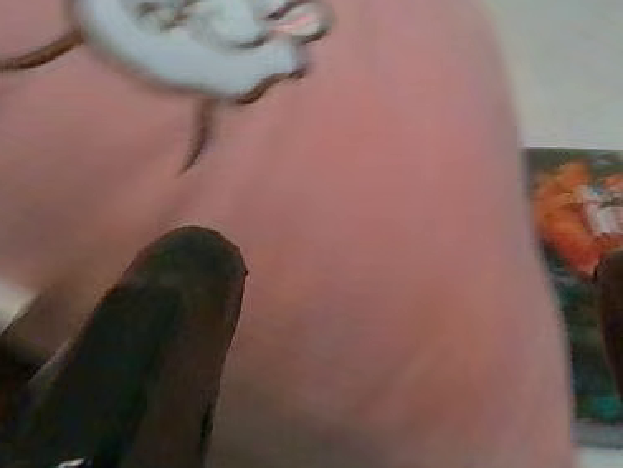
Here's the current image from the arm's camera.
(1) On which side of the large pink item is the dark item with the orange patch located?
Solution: On its right side.
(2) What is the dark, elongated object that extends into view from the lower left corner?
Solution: It is a finger of the gripper.
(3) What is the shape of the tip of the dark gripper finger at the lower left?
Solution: The tip of the gripper finger is rounded.
(4) Pixel [144, 182] is how far from the camera (mm)? Answer in JSON.
Solution: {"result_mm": 159}
(5) Estimate the extra distance from the camera to the spot @ [326, 139] compared with pixel [20, 245]. Give it in mm. Answer in JSON.
Solution: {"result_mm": 24}
